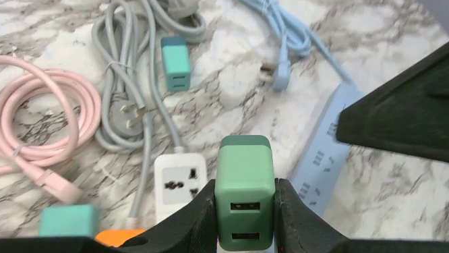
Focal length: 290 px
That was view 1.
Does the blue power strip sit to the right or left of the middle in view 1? Right
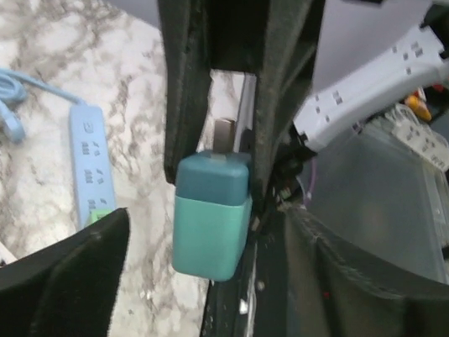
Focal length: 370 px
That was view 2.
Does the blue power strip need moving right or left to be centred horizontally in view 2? Right
